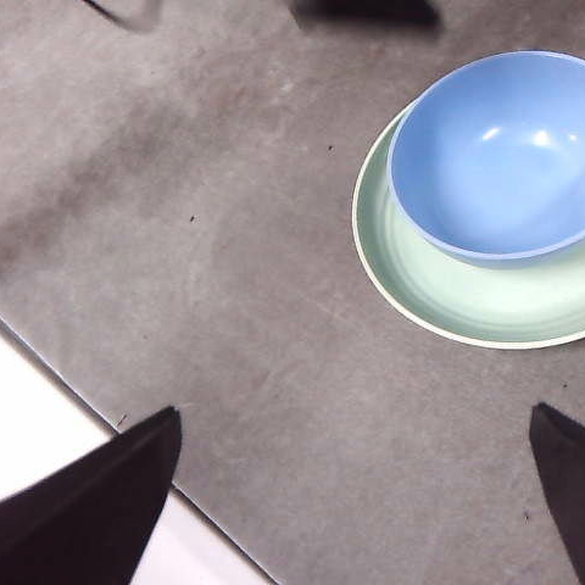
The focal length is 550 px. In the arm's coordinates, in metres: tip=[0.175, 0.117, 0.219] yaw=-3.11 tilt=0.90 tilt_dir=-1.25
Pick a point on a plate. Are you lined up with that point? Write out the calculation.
Plate: pixel (541, 299)
Spot straight below the gripper: (481, 513)
Gap right in the image: about 0.047 m
Gap up in the image: about 0.115 m
Image right, in the arm's axes = (cos(yaw), sin(yaw)) = (cos(-3.11), sin(-3.11)) = (-1.000, -0.032)
Image up, in the arm's axes = (-sin(yaw), cos(yaw)) = (0.032, -1.000)
Move = gap right * image right + gap up * image up = 0.047 * (-1.000, -0.032) + 0.115 * (0.032, -1.000) = (-0.043, -0.117) m
Target = tip + move = (0.175, 0.117) + (-0.043, -0.117) = (0.132, 0.000) m
Length of the move = sqrt((-0.043)^2 + (-0.117)^2) = 0.125 m
Lined up (within 0.02 m)? 0.125 >= 0.02, so no
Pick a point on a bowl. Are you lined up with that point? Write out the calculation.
Bowl: pixel (517, 151)
Spot straight below the gripper: (481, 513)
Gap right in the image: about 0.046 m
Gap up in the image: about 0.222 m
Image right, in the arm's axes = (cos(yaw), sin(yaw)) = (cos(-3.11), sin(-3.11)) = (-1.000, -0.032)
Image up, in the arm's axes = (-sin(yaw), cos(yaw)) = (0.032, -1.000)
Move = gap right * image right + gap up * image up = 0.046 * (-1.000, -0.032) + 0.222 * (0.032, -1.000) = (-0.039, -0.223) m
Target = tip + move = (0.175, 0.117) + (-0.039, -0.223) = (0.136, -0.106) m
Length of the move = sqrt((-0.039)^2 + (-0.223)^2) = 0.226 m
Lined up (within 0.02 m)? 0.226 >= 0.02, so no
